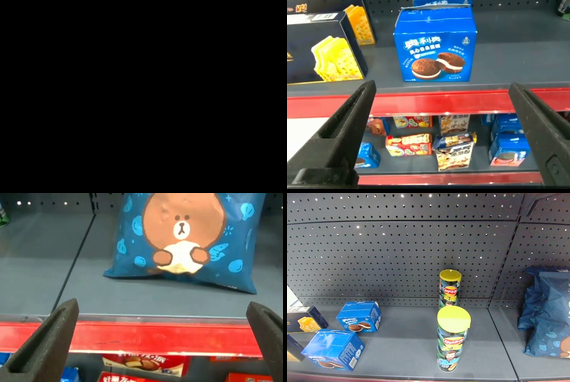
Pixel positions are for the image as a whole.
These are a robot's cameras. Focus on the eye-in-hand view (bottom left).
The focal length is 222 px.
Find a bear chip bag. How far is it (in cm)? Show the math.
Position in the image: (187, 233)
Edge pixels: (118, 229), (255, 242)
Span in pixels = √((255 - 118)² + (242 - 229)²) = 138 px
Actual span ≈ 16.6 cm
Depth = focal length × actual span / span in pixels = 222 × 16.6 / 138 = 26.7 cm
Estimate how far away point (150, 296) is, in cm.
30.5
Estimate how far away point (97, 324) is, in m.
0.278
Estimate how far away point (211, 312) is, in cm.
28.6
